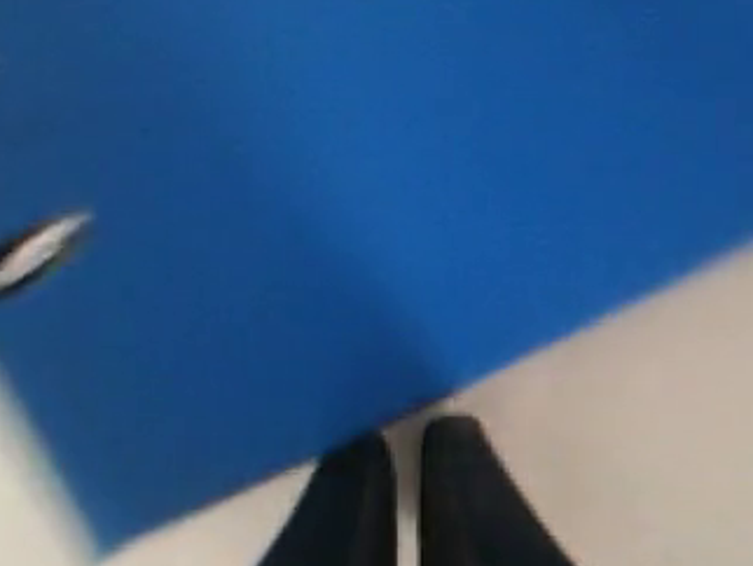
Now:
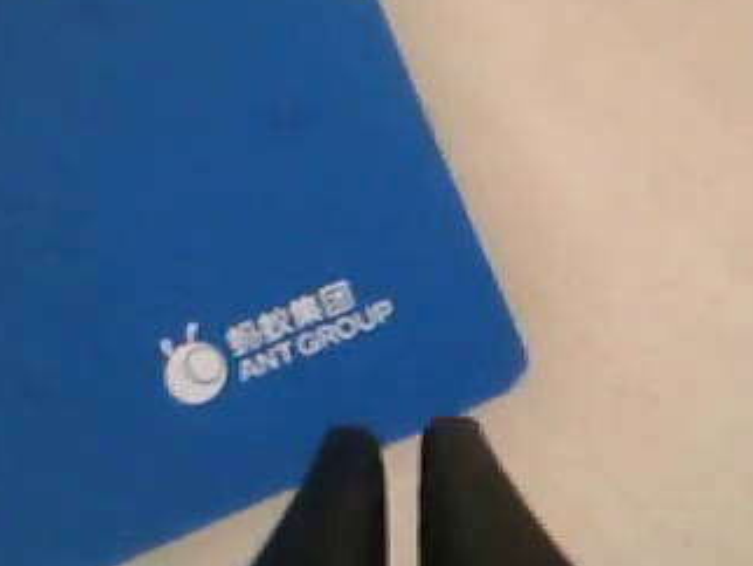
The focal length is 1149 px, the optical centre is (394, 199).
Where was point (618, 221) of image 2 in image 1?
out of view
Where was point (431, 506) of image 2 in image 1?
on the gripper
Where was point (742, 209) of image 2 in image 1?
out of view
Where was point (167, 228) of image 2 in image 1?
out of view
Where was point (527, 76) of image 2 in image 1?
out of view
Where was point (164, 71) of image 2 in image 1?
out of view
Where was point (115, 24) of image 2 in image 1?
out of view
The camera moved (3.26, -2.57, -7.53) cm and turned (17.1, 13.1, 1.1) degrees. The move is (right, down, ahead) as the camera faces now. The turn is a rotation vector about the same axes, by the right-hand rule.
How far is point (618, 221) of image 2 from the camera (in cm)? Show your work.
Same point in image 1: out of view, so can't triangulate
Estimated depth ≈ 18.9 cm
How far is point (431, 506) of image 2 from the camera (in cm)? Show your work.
Same point in image 1: it moves with the camera, so can't triangulate
Estimated depth ≈ 9.8 cm
